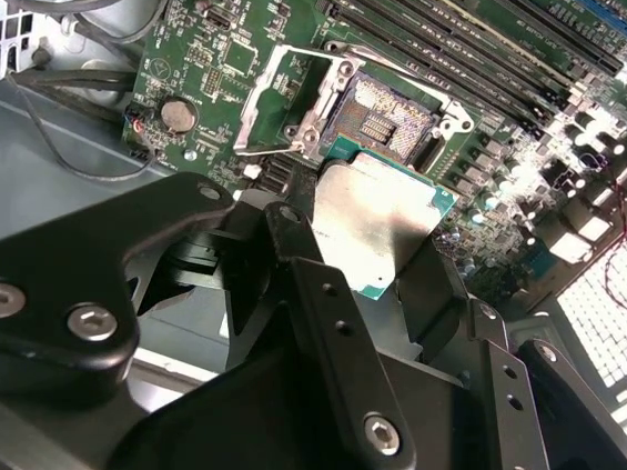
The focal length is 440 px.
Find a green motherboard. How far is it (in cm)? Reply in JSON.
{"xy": [548, 67], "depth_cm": 25.0}
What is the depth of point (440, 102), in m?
0.265
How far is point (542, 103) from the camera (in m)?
0.261
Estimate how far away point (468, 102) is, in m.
0.264
